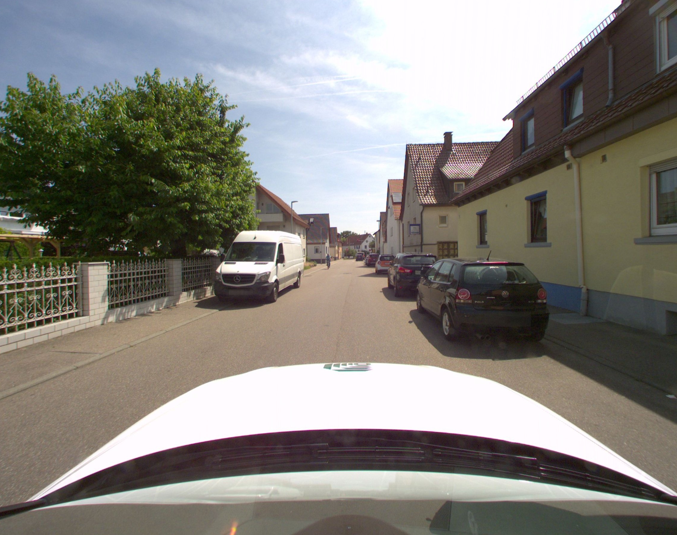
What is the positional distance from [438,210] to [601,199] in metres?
15.8

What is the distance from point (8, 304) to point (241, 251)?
674cm

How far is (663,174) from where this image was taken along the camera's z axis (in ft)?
15.9

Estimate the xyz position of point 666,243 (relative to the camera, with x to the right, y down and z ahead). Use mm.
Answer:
(5353, -385, 4622)

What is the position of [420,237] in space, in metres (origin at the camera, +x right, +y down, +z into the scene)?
(6.36, -2.32, 22.33)

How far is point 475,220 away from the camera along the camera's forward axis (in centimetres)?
1207

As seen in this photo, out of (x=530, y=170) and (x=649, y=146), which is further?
(x=530, y=170)

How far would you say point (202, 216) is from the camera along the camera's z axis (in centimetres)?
886

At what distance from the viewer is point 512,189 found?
358 inches

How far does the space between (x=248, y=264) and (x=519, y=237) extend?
343 inches

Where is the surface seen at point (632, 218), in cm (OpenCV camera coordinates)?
(536, -88, 516)

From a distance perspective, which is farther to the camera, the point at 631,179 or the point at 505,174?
the point at 505,174

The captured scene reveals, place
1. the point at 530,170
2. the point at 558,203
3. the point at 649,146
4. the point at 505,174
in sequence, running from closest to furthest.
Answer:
the point at 649,146
the point at 558,203
the point at 530,170
the point at 505,174

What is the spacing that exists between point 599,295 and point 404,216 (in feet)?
78.9

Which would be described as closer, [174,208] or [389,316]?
[389,316]

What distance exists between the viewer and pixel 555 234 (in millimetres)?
7228

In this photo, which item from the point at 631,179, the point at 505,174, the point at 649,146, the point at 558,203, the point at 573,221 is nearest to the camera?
the point at 649,146

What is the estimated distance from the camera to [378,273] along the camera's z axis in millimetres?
22738

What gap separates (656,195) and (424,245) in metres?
16.5

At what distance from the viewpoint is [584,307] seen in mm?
6316

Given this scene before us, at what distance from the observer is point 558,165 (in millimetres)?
6956

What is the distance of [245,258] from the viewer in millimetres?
9955

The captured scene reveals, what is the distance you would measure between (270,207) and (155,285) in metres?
32.1
